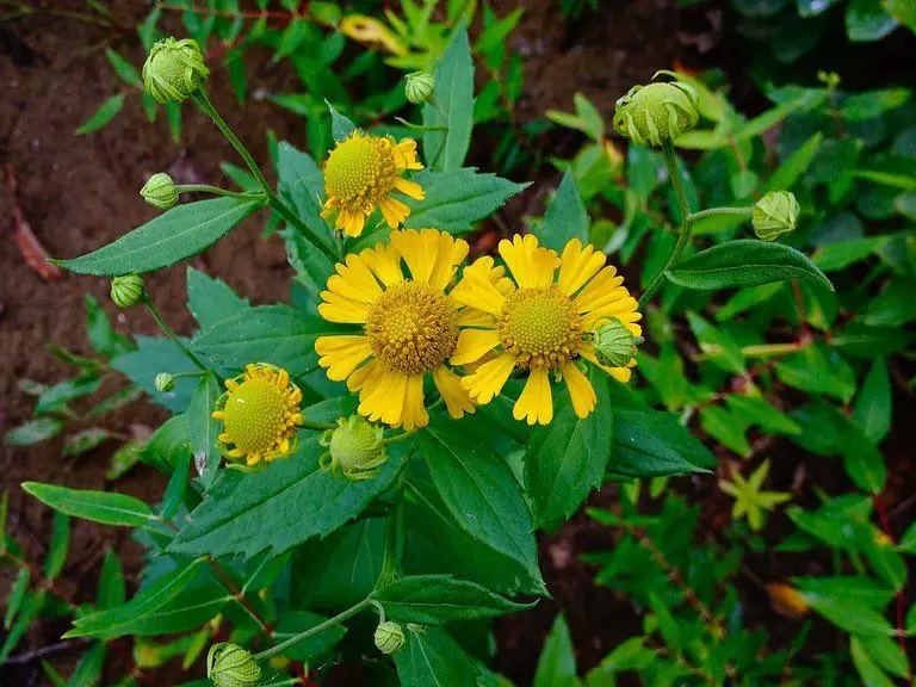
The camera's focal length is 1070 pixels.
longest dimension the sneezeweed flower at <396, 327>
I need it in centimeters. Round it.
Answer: About 4 cm
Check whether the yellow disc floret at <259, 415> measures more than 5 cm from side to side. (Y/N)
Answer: N
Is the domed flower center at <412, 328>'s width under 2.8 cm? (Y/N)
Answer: Y
